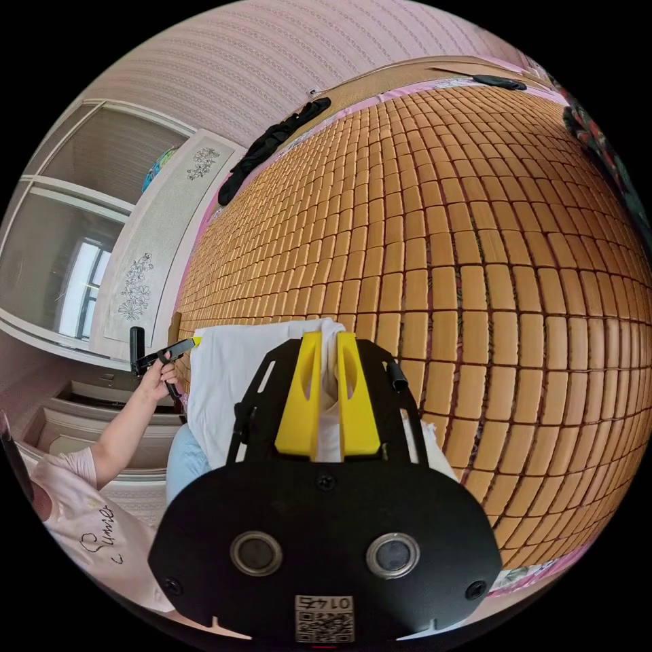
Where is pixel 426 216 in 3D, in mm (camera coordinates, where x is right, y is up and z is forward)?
(115, 133, 180)

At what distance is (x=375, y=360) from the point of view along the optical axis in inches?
3.65

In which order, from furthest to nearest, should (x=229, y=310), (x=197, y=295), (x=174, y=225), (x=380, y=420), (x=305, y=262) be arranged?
(x=174, y=225) → (x=197, y=295) → (x=229, y=310) → (x=305, y=262) → (x=380, y=420)

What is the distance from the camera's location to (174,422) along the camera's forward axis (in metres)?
2.16

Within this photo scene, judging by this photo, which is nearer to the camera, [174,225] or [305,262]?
[305,262]

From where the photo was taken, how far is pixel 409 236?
0.19m

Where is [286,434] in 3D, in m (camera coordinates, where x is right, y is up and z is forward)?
(-0.015, -0.036, 0.061)

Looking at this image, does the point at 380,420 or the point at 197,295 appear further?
the point at 197,295

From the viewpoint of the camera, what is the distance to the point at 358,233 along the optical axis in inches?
9.31

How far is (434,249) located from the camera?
0.17m

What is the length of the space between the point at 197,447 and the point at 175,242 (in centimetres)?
135.3

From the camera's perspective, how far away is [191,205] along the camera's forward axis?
106.7 centimetres

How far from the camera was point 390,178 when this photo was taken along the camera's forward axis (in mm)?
220

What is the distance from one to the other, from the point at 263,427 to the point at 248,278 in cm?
40.1

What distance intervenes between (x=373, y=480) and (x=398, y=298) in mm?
170

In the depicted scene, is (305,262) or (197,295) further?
(197,295)

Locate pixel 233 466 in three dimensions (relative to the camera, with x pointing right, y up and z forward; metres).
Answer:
(-0.029, -0.041, 0.045)

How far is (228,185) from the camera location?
2.644 ft

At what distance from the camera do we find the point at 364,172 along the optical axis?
256mm

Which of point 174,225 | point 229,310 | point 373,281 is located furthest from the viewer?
point 174,225

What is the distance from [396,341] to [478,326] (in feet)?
0.25

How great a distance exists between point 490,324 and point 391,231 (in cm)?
15.3

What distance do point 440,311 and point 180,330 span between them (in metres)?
1.06
